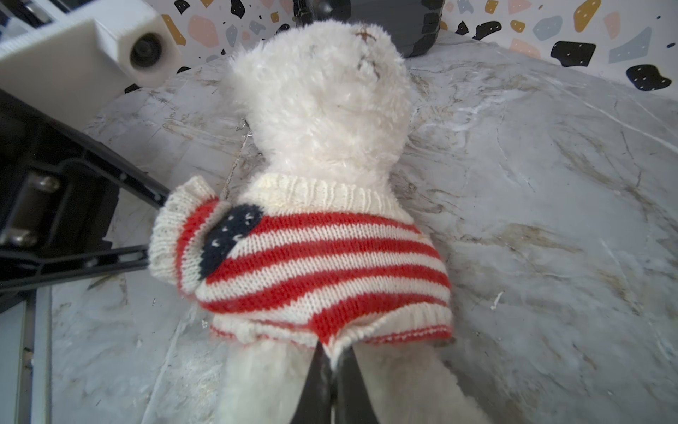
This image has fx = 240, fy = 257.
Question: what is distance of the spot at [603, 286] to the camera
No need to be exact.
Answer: About 19 centimeters

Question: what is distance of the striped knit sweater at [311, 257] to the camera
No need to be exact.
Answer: About 11 centimeters

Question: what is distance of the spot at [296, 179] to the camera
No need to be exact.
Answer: About 13 centimeters

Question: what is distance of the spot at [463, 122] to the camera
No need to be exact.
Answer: About 32 centimeters

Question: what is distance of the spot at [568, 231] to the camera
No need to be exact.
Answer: About 22 centimeters

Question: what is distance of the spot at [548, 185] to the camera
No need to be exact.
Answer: About 25 centimeters

